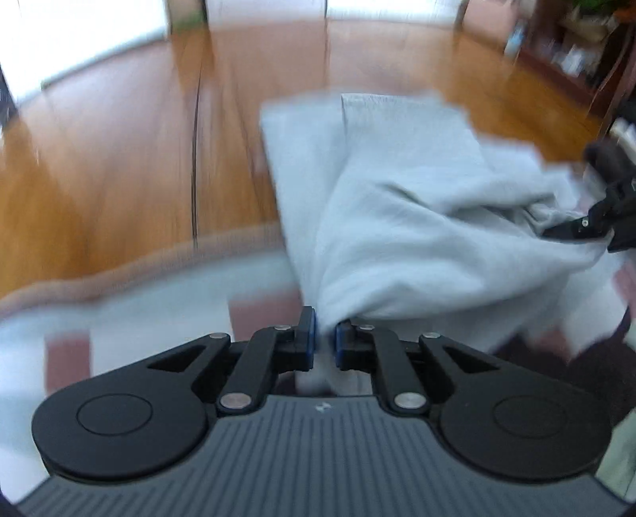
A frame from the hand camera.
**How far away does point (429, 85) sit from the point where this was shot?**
0.500 metres

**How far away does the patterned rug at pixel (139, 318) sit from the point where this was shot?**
0.236 metres

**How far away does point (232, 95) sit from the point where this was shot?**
0.453 metres

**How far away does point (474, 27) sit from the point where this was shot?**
0.879 metres

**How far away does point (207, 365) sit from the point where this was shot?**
0.077 metres

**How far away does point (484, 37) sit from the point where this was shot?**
0.859 metres

